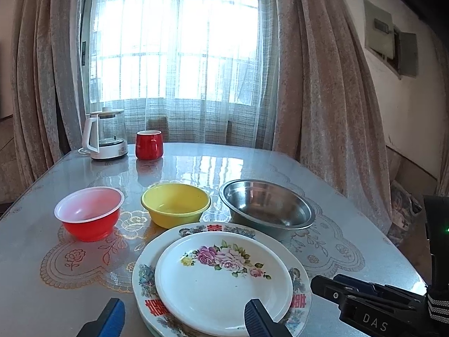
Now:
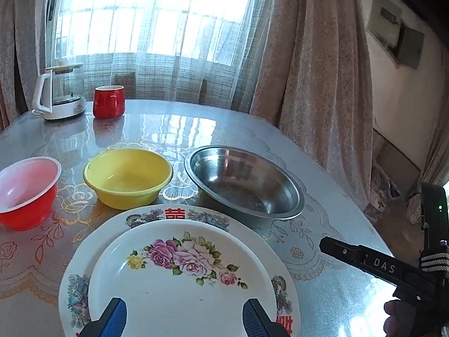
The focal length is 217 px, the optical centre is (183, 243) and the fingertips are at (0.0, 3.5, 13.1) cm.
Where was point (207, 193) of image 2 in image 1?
[238, 213]
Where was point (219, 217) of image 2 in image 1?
[247, 230]
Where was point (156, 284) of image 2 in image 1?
[202, 276]
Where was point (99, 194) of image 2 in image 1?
[154, 217]
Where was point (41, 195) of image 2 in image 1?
[109, 214]
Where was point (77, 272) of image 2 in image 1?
[144, 263]
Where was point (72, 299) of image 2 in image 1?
[141, 280]
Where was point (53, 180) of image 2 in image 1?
[119, 203]
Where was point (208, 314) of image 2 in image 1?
[241, 296]
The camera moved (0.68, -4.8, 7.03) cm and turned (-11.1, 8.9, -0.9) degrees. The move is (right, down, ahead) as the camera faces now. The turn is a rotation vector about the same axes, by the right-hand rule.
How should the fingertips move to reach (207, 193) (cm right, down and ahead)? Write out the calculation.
In image 1: (238, 213)
Lens distortion: small
With the camera's turn undone = (238, 213) rotated by (11.1, -8.9, 0.9) degrees = (206, 170)
Parallax in y = 170 - 193 = -23 px
Pixels from centre = 170 - 243 = -73 px
Depth = (focal length * move down - pixels from centre * move ahead) / parallax = (217 * (-4.8) - (-73) * 7.03) / (-23) = (-1041.6 - (-513.19)) / (-23) = -528.41 / (-23) = 23.0 cm
Right of the camera: about 2.6 cm
Down from the camera: about -5.5 cm
Offset = (right, down, depth) - fingertips = (2.6, -5.5, 23.0) - (0.0, 3.5, 13.1) = (2.6, -9.0, 9.9) cm
Between the fingers? no
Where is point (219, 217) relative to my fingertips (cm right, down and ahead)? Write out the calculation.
In image 1: (247, 230)
Lens distortion: small
With the camera's turn undone = (247, 230) rotated by (11.1, -8.9, 0.9) degrees = (213, 189)
Parallax in y = 189 - 217 = -28 px
Pixels from centre = 189 - 243 = -54 px
Depth = (focal length * move down - pixels from centre * move ahead) / parallax = (217 * (-4.8) - (-54) * 7.03) / (-28) = (-1041.6 - (-379.62)) / (-28) = -661.98 / (-28) = 23.6 cm
Right of the camera = (x - centre x) * depth / focal length = (219 - 183) * 23.6 / 217 = 3.9 cm
Down from the camera = (y - centre y) * depth / focal length = (217 - 243) * 23.6 / 217 = -2.8 cm
Offset = (right, down, depth) - fingertips = (3.9, -2.8, 23.6) - (0.0, 3.5, 13.1) = (3.9, -6.3, 10.5) cm
Between the fingers? no
